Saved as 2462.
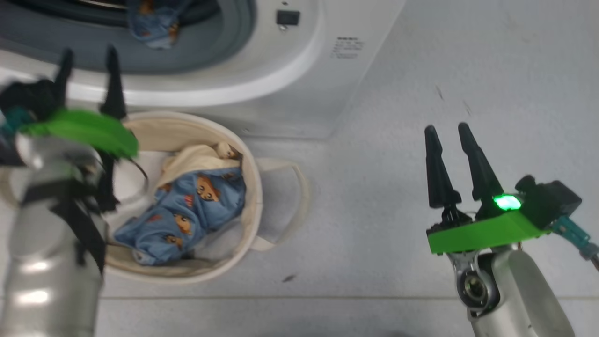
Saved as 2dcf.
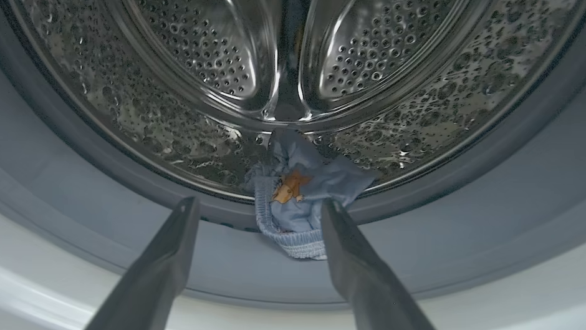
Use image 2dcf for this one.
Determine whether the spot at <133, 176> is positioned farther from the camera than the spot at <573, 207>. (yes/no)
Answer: yes
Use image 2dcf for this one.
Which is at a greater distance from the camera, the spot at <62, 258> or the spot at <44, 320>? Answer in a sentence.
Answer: That's the spot at <44, 320>.
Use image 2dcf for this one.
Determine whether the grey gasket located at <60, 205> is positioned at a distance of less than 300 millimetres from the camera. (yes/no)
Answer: yes
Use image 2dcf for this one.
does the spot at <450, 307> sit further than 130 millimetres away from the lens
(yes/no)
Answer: yes
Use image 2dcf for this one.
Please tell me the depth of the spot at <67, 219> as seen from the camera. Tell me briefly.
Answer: 174 millimetres from the camera.
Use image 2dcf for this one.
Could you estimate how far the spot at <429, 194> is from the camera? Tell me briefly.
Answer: 191 millimetres from the camera.
